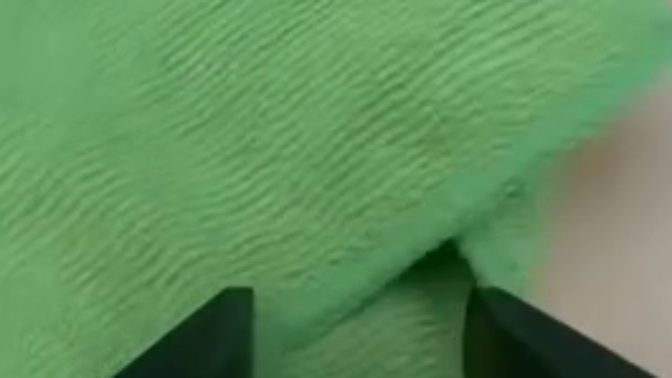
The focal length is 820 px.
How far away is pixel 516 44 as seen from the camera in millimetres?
119

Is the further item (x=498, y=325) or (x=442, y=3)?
(x=442, y=3)

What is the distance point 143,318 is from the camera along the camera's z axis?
0.397 feet

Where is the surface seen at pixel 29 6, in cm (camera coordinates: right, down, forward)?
(-5.2, -3.1, 13.6)

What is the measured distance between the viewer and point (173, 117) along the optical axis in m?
0.127

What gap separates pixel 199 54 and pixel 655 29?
2.64 inches

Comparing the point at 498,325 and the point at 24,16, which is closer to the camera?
the point at 498,325

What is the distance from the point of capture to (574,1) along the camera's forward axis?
0.393ft

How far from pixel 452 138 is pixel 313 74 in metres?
0.023

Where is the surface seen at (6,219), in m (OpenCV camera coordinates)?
(-0.052, 0.005, 0.126)

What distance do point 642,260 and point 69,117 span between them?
0.091 m

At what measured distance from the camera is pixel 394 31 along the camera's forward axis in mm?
123

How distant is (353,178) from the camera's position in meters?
0.120

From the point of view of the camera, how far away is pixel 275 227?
0.120 meters

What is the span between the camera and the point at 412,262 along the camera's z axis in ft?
0.390

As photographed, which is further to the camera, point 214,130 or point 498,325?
point 214,130

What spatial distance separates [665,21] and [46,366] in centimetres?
10.3

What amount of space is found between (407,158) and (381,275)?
0.017 meters

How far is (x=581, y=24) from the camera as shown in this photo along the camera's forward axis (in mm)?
119

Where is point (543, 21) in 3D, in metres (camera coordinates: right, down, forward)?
(0.029, -0.024, 0.120)
